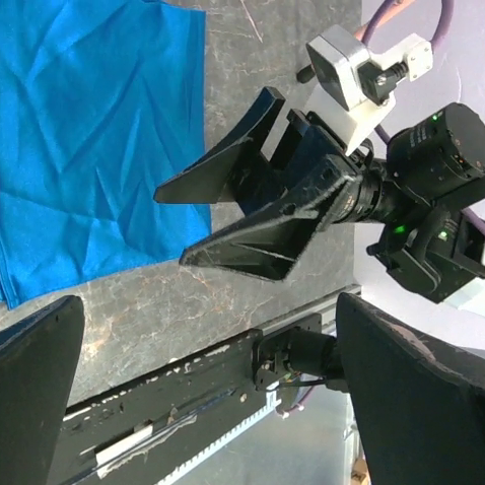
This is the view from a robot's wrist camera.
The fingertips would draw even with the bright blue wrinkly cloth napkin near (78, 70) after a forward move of 9.8 in.
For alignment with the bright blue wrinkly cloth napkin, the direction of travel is left.
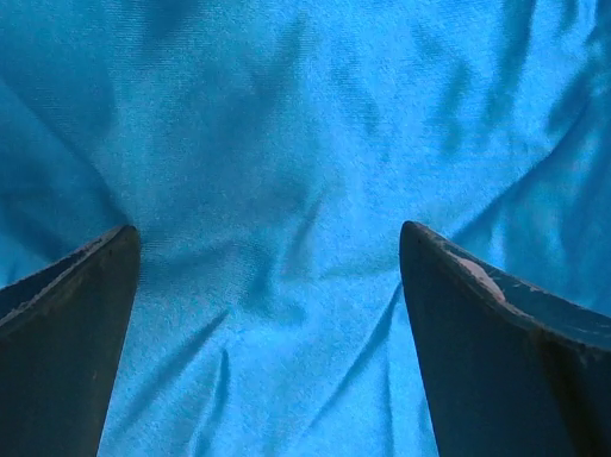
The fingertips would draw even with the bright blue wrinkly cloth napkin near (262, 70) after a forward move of 1.6 in.
